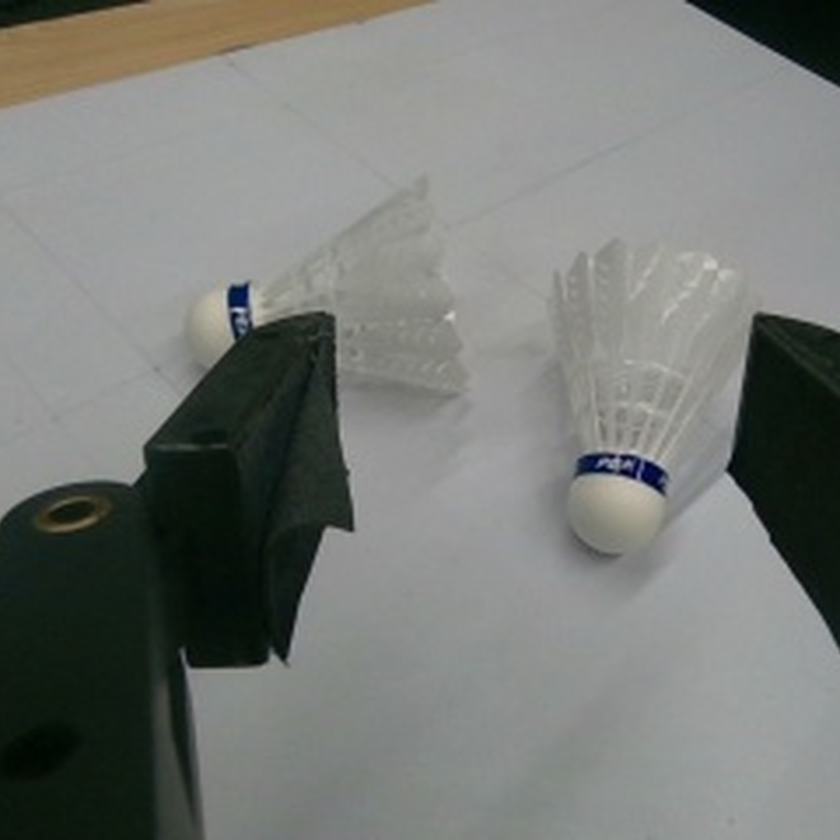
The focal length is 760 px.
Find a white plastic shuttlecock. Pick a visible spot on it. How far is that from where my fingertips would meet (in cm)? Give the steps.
Where the fingertips would meet: at (535, 387), depth ≈ 10.8 cm
White plastic shuttlecock: at (652, 306), depth ≈ 20.3 cm
Forward = object depth - fingertip depth = 20.3 - 10.8 = 9.5 cm
Right of the fingertips ≈ 3.6 cm
Down from the fingertips ≈ -2.6 cm
Distance = √(forward² + right² + down²) = √(9.5² + 3.6² + (-2.6)²) = 10.5 cm
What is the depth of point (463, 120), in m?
0.34
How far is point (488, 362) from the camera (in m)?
0.25
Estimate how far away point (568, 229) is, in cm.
30.3
